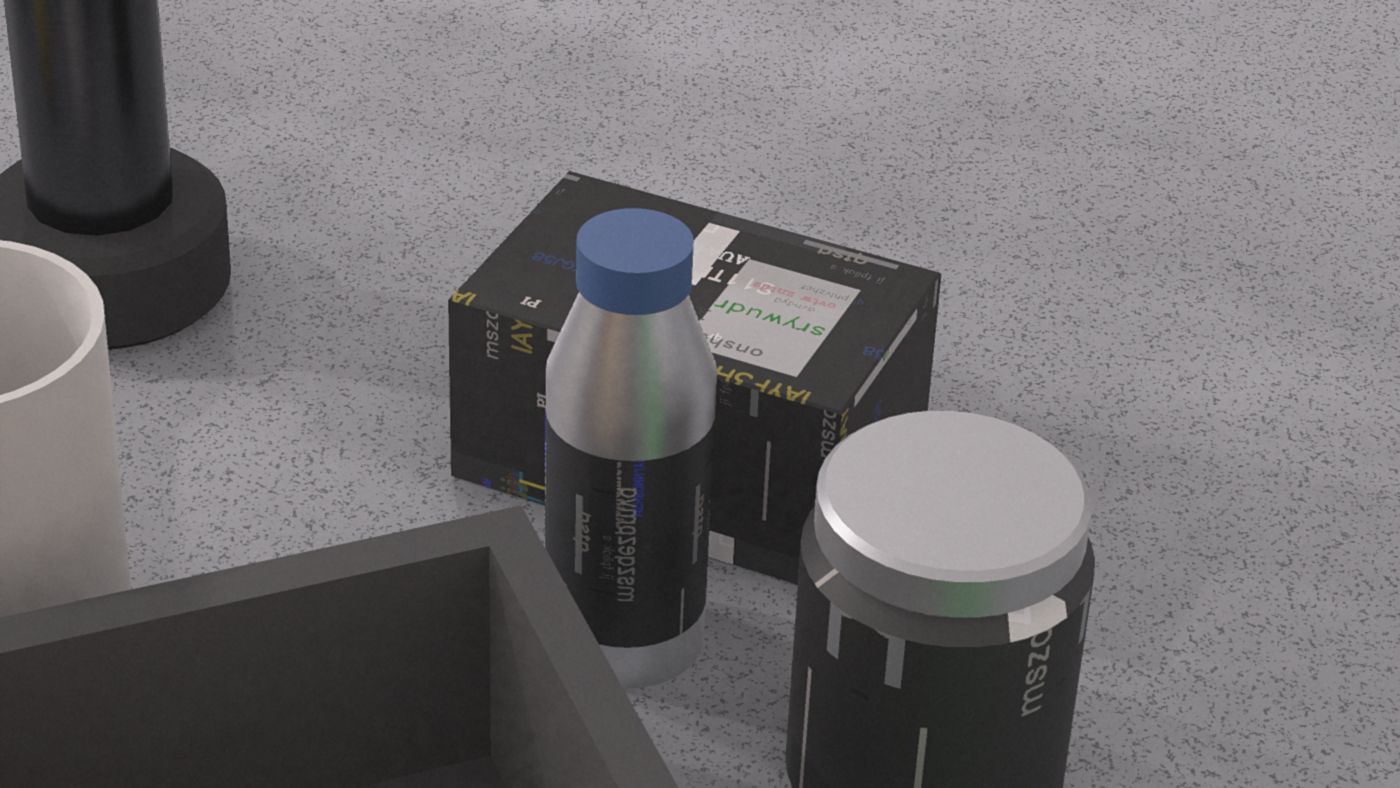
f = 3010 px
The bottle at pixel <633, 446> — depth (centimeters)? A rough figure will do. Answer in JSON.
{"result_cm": 78}

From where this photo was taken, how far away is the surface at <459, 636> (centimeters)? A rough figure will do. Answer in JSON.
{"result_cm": 77}

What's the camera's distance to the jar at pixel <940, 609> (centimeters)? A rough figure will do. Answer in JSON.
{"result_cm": 73}

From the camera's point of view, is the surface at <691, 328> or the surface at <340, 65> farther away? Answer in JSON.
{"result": "surface at <340, 65>"}

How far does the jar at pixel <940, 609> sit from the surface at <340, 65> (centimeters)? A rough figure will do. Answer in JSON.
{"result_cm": 45}

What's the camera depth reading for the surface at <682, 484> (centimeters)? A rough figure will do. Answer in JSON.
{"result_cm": 79}

